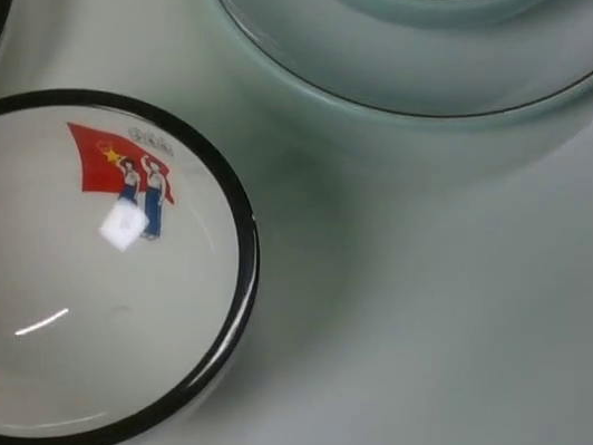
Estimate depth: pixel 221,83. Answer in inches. 15.1
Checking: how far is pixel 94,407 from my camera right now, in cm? 29.8
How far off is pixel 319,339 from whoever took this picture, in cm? 33.7
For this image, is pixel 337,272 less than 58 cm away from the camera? Yep.
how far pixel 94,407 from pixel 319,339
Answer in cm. 8.0
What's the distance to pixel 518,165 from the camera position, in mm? 370
